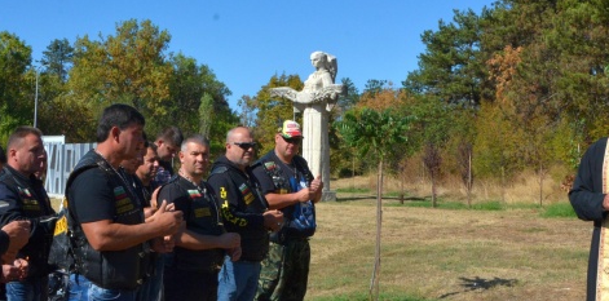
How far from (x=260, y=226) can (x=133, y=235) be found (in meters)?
1.81

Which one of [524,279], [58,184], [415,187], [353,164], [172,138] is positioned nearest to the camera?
[172,138]

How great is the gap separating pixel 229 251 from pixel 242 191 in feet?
2.24

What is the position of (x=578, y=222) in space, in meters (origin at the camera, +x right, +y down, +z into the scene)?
(7.16, 1.89, 21.46)

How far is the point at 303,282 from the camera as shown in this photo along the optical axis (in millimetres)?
7661

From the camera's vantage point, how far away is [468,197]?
2941 centimetres

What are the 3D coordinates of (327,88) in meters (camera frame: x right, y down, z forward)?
(0.79, -2.10, 27.68)

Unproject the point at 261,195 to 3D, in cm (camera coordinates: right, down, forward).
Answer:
(-35, 37, 668)

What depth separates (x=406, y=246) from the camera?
1687 cm

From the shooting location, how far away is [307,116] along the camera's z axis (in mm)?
28339

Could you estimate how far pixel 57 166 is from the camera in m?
26.5

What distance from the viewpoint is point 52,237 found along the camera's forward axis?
5.36m

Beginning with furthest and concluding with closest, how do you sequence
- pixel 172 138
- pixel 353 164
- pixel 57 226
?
1. pixel 353 164
2. pixel 172 138
3. pixel 57 226

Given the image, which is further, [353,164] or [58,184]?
[353,164]

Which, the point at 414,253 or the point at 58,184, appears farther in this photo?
the point at 58,184

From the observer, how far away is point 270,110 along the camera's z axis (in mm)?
50380

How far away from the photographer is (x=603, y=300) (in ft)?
18.9

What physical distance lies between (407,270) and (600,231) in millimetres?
7620

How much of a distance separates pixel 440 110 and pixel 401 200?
60.7ft

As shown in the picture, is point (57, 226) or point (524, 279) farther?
point (524, 279)

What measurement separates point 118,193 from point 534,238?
14896 mm

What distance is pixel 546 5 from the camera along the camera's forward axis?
43.4 meters

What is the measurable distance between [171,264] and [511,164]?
30.2 m
